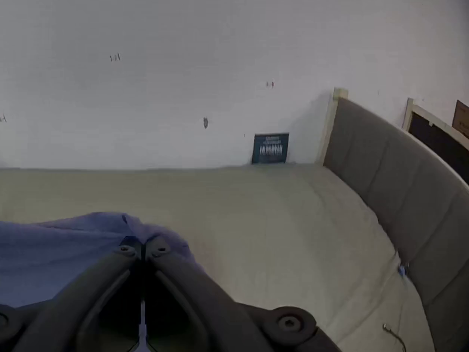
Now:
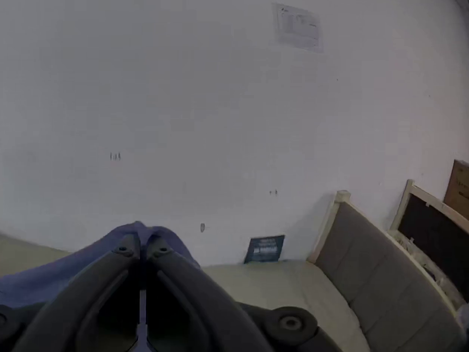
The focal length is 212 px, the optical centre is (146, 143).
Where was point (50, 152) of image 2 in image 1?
[53, 68]
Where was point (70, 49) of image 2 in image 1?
out of view
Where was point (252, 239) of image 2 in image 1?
[256, 136]
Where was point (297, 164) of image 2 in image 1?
[289, 57]
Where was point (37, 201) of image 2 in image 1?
[46, 121]
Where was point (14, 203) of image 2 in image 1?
[23, 130]
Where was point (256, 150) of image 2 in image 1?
[246, 42]
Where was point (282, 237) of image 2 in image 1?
[286, 136]
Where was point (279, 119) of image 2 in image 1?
[264, 14]
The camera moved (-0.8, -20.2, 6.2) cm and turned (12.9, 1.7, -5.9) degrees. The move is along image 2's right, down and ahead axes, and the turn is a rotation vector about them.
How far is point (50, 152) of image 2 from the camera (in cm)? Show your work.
Match in image 1: (53, 68)
Lens distortion: too large to triangulate
Estimated depth ≈ 76.9 cm
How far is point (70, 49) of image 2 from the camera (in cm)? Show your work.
Match in image 1: out of view, so can't triangulate
Estimated depth ≈ 67.8 cm
